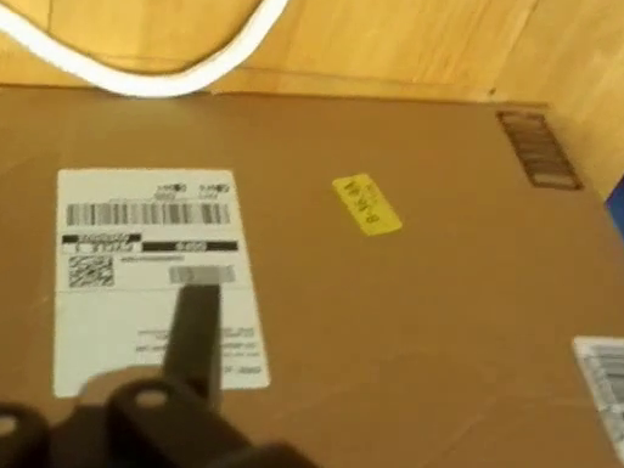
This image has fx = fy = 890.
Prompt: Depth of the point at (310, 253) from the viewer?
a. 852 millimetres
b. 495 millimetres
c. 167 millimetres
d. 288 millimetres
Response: b. 495 millimetres

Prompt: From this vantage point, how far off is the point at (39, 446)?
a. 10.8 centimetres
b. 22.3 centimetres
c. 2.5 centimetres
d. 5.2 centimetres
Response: a. 10.8 centimetres

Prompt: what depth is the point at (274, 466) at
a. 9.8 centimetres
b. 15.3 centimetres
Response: a. 9.8 centimetres

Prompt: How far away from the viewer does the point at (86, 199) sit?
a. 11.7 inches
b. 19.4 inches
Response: b. 19.4 inches

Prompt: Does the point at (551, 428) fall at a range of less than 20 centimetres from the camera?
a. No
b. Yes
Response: a. No

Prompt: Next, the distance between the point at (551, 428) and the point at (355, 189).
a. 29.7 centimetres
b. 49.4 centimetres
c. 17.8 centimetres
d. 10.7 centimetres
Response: c. 17.8 centimetres

